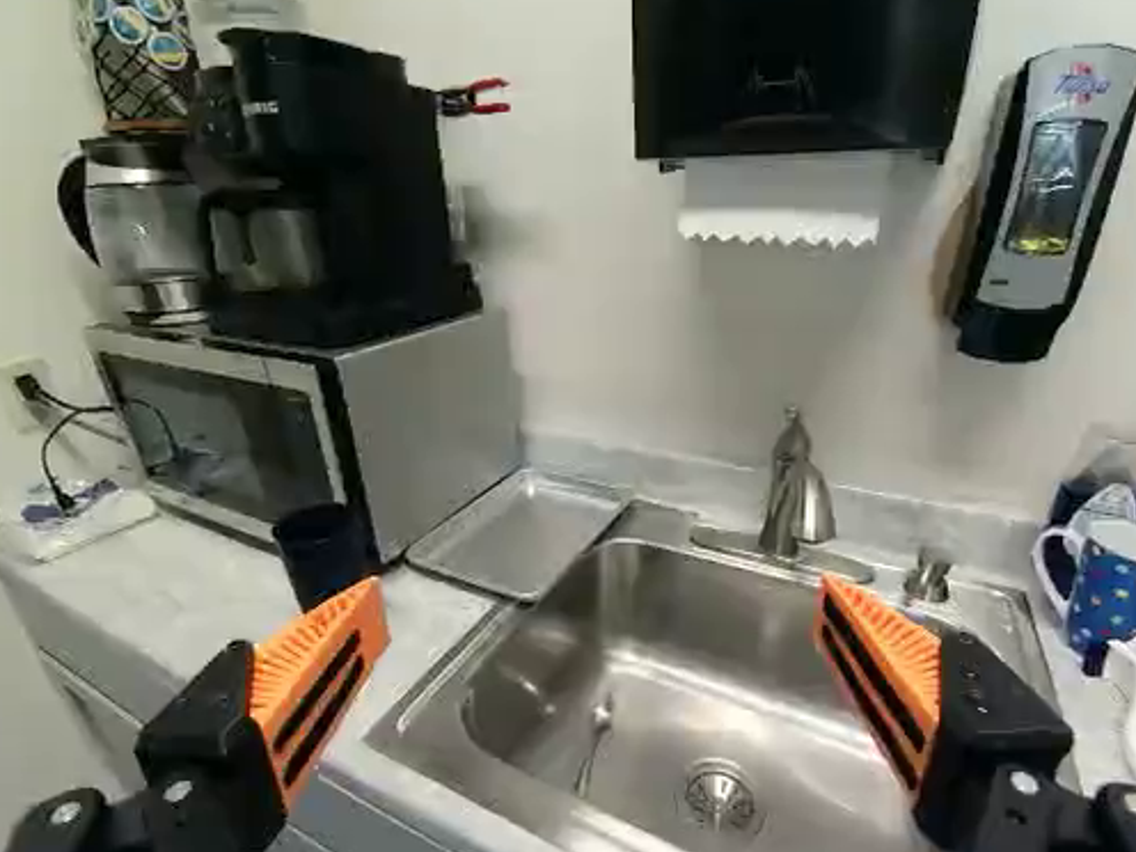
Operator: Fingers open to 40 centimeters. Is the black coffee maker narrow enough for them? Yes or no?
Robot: yes
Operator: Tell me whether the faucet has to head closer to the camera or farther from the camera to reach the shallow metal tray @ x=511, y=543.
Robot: farther
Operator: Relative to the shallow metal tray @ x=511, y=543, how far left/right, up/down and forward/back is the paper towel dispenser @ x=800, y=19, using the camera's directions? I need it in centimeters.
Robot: right: 30.4 centimeters, up: 50.2 centimeters, back: 38.8 centimeters
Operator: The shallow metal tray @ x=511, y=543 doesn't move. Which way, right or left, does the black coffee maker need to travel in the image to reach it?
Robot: right
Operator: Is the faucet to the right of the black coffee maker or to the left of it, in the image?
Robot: right
